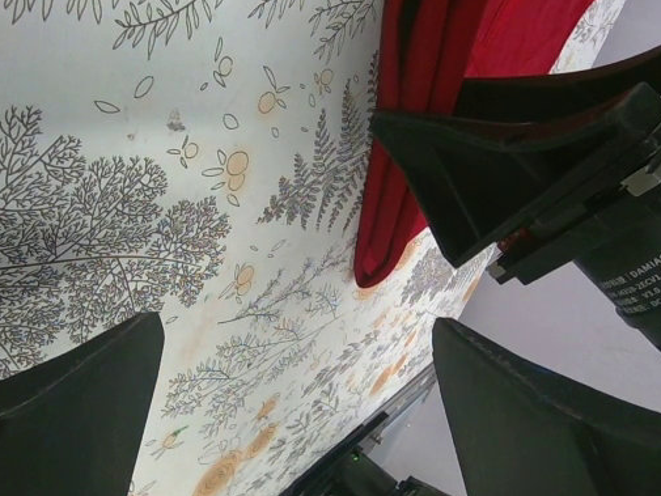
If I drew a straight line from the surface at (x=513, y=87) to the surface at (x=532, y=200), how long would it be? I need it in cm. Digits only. 6.9
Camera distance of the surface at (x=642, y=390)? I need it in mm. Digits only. 665
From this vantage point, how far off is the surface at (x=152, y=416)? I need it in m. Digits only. 0.223
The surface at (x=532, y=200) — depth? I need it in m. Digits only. 0.192
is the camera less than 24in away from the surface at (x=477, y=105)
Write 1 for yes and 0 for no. 1
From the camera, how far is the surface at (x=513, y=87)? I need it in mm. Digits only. 234
